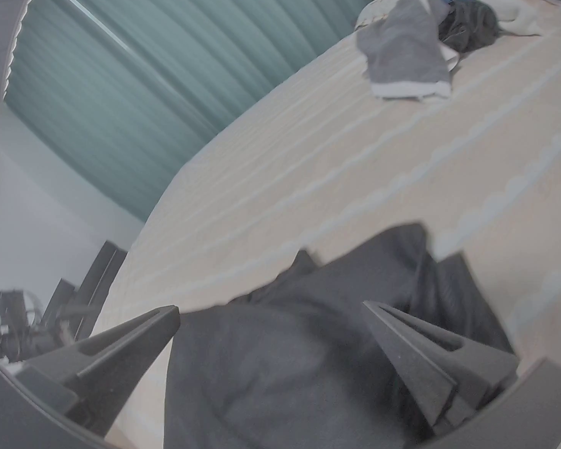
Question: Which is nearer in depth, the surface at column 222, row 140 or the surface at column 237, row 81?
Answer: The surface at column 222, row 140, I think.

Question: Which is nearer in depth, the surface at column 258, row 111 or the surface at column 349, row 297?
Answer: The surface at column 349, row 297, I think.

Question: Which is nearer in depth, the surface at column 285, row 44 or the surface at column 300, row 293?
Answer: The surface at column 300, row 293, I think.

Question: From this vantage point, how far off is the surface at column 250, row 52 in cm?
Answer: I'd say 105.8 cm.

